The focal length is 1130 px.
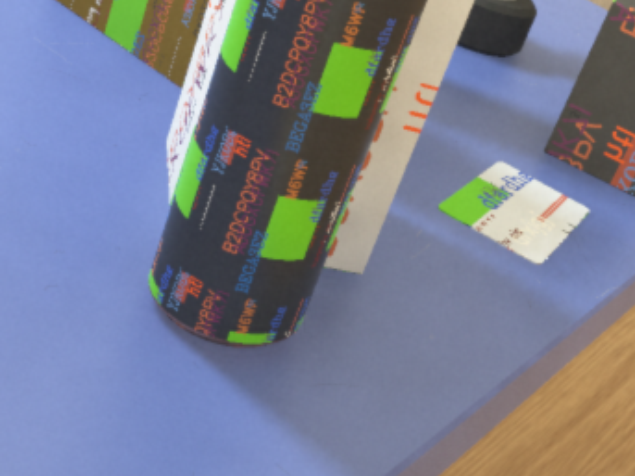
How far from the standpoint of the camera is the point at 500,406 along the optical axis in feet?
1.373

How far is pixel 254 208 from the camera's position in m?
0.344

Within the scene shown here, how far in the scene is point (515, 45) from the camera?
28.69 inches

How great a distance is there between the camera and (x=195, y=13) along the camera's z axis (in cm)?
51.3

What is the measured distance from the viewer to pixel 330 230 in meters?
0.360

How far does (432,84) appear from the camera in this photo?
39.7 cm
